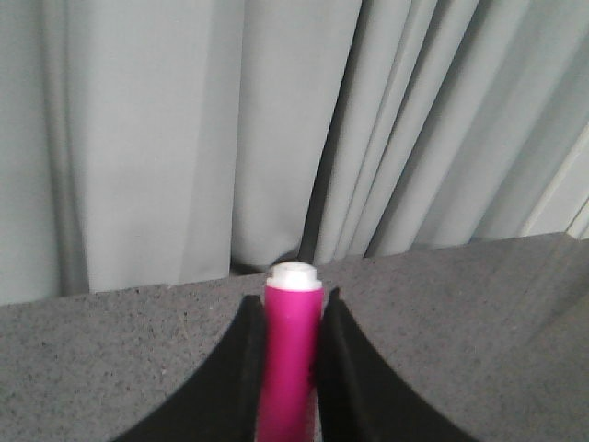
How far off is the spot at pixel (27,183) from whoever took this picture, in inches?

12.2 inches

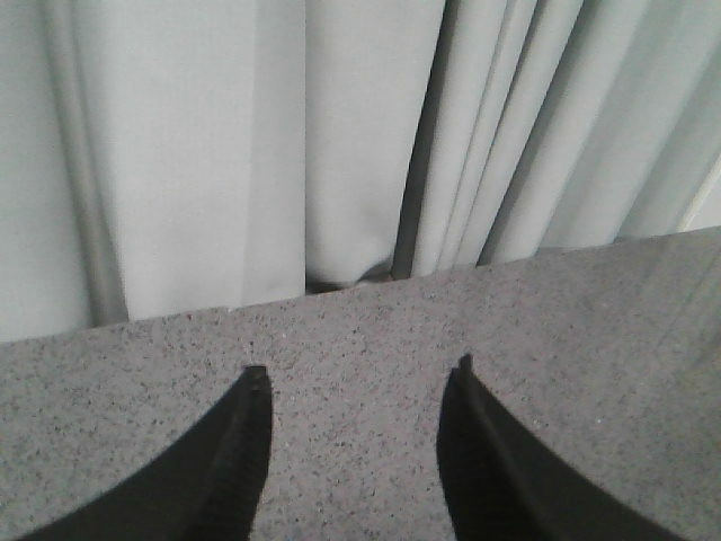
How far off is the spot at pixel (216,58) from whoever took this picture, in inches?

11.0 inches

